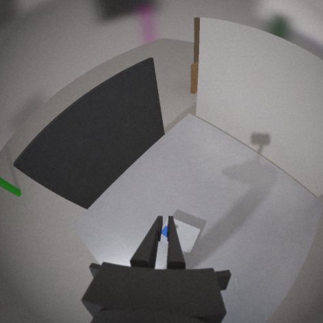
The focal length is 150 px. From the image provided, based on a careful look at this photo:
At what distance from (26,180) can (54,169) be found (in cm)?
228.7

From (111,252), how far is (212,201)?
14.59 inches

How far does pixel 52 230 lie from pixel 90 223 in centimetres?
154.8

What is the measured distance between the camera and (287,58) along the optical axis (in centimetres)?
25.3

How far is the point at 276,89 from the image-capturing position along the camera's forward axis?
354 mm

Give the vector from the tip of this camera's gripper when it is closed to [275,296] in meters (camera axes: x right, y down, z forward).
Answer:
(0.350, 0.380, 0.075)

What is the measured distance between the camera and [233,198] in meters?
0.454

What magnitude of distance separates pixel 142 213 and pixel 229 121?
1.753 feet

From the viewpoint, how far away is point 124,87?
1.886 feet

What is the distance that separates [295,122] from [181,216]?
1.700ft

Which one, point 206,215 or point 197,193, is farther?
point 197,193

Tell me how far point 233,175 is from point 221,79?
0.375m

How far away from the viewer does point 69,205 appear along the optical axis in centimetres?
152.9

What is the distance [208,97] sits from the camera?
616 millimetres

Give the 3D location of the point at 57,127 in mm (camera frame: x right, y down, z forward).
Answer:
(-378, -121, 451)

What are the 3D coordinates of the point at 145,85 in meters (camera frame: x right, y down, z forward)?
(-0.080, -0.360, 0.653)

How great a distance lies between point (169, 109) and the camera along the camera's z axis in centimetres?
210.3

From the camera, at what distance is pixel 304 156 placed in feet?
1.334

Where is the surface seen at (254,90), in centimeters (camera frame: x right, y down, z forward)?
(32.4, -25.6, 42.6)

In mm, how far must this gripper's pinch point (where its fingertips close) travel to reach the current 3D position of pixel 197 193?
335

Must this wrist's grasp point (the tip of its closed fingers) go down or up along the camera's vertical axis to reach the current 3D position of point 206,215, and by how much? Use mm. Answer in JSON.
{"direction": "down", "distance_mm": 100}

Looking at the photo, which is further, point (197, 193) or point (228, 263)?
point (197, 193)

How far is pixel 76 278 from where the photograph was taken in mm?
1090
